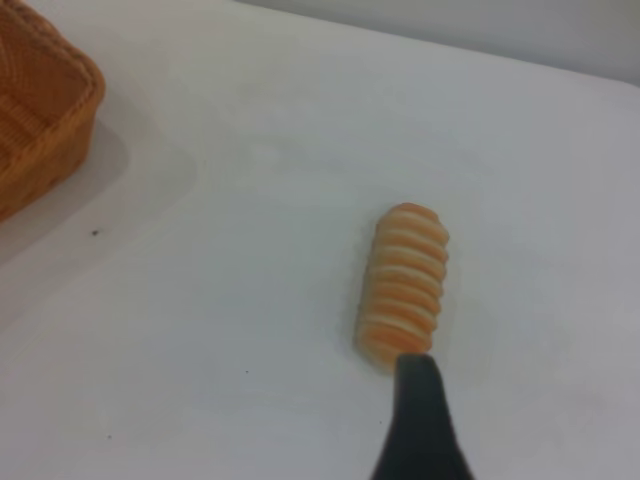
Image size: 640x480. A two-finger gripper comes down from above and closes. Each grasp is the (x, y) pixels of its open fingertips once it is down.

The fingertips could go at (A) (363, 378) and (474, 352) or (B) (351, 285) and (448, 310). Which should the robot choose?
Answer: B

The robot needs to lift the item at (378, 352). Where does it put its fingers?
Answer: [[350, 274], [451, 301]]

